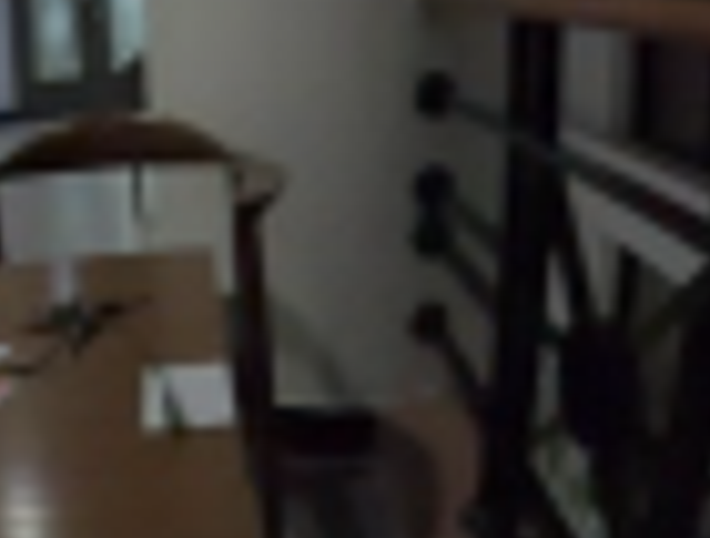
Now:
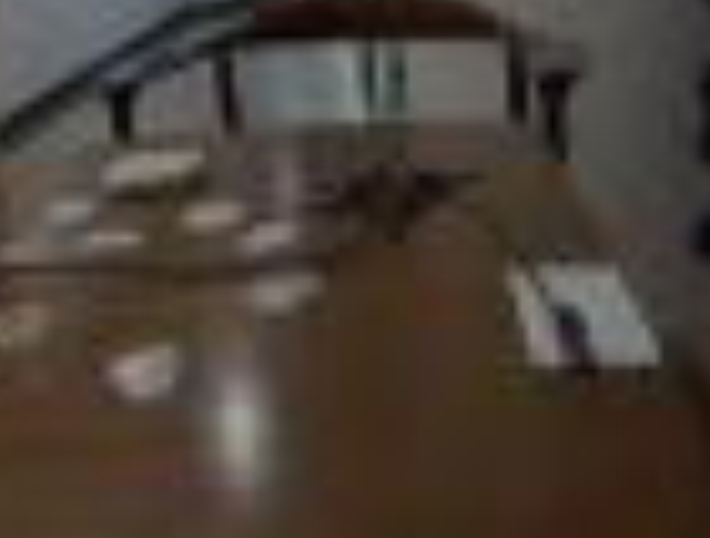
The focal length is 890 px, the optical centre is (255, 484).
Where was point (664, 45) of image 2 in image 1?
[377, 157]
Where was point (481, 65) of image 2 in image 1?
[206, 187]
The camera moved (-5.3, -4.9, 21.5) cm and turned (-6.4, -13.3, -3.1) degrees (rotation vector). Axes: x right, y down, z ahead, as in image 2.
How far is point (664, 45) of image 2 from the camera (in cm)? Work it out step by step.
Same point in image 1: (377, 157)
Lens distortion: too large to triangulate
Estimated depth ≈ 127.8 cm
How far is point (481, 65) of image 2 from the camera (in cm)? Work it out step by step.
Same point in image 1: (206, 187)
Lens distortion: too large to triangulate
Estimated depth ≈ 162.9 cm
